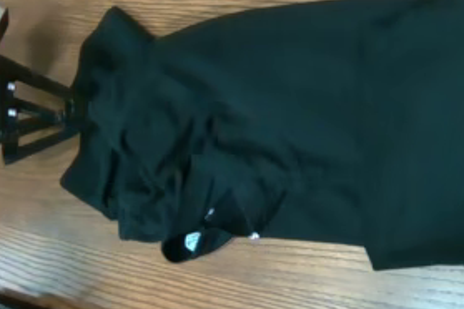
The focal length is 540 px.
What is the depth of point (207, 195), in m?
0.452
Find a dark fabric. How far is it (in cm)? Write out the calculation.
Pixel: (316, 122)
Edge pixels: (296, 5), (296, 238)
Apparent size = 238 − 5 = 233 px
Real size ≈ 18.1 cm
Depth = focal length × real size / apparent size = 540 × 18.1 / 233 = 41.9 cm
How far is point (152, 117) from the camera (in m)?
0.449
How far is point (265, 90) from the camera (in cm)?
41.0
